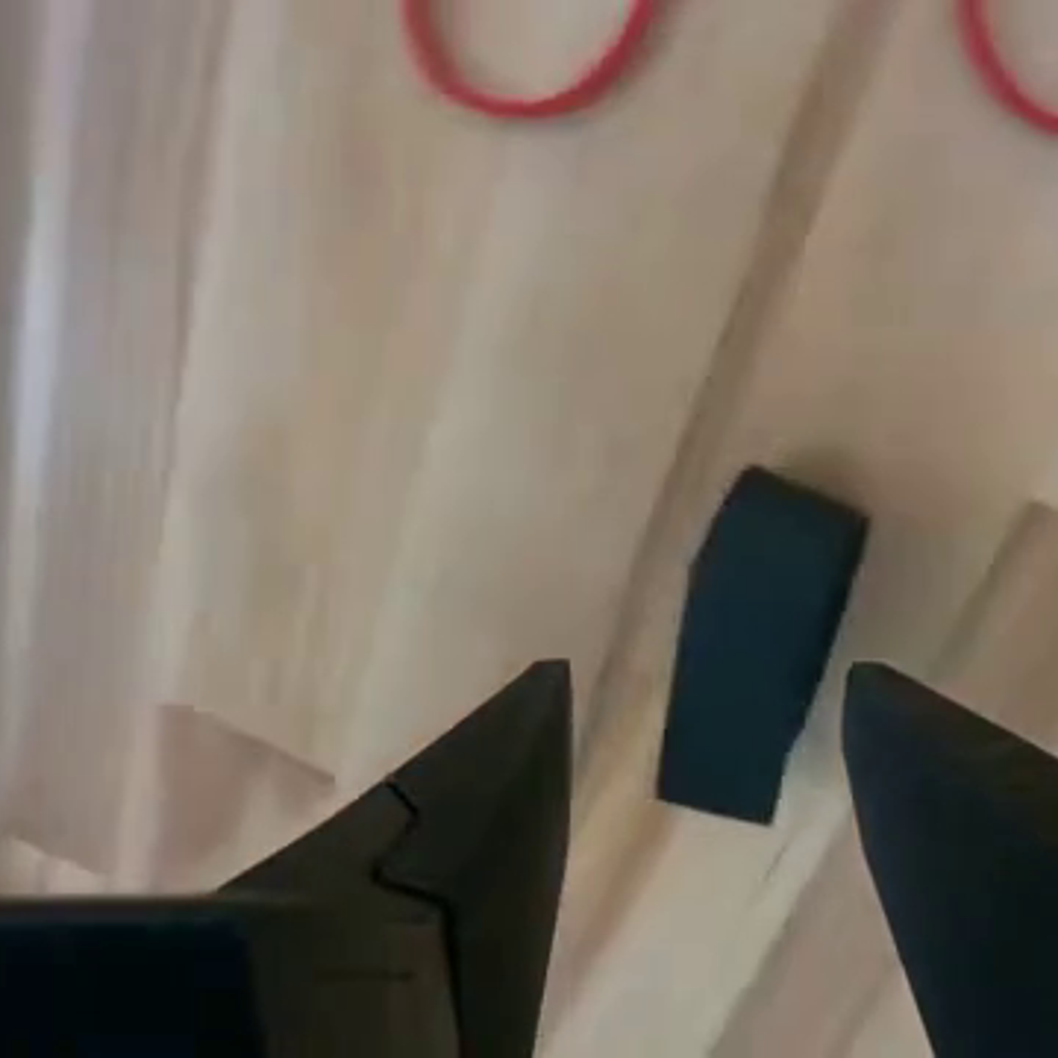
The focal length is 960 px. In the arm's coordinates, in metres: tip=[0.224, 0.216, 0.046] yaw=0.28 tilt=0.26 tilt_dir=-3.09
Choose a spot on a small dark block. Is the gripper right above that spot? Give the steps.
Small dark block: at (762, 639)
Going straight down, the gripper lands at: (745, 620)
Offset right in the picture ≈ 0.002 m
Offset up in the picture ≈ -0.003 m
Picture right, in the arm's axes = (cos(yaw), sin(yaw)) = (cos(0.28), sin(0.28)) = (0.961, 0.276)
Picture up, in the arm's axes = (-sin(yaw), cos(yaw)) = (-0.276, 0.961)
Move = offset right × picture right + offset up × picture up = 0.002 × (0.961, 0.276) + (-0.003) × (-0.276, 0.961) = (0.003, -0.002) m
New position = tip + move = (0.224, 0.216) + (0.003, -0.002) = (0.227, 0.214) m
Length of the move = √(0.003² + (-0.002)²) = 0.004 m
Lined up (within 0.02 m)? 0.004 < 0.02, so yes
